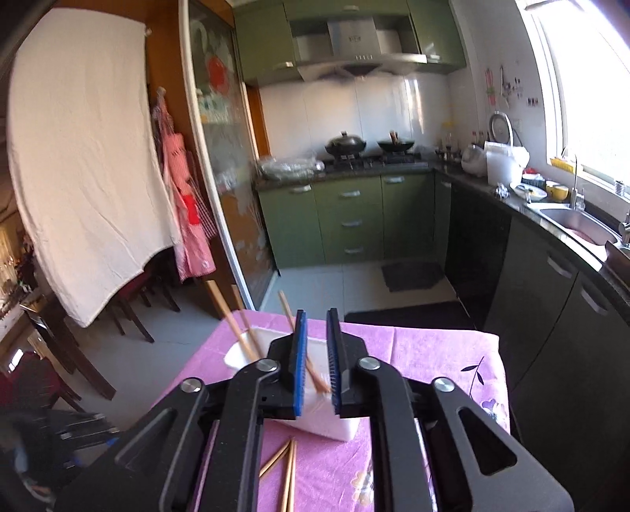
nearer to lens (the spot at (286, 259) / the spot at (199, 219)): the spot at (199, 219)
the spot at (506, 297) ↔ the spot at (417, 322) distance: 2.0 feet
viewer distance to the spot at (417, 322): 4.3 feet
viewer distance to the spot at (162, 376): 4.0 feet
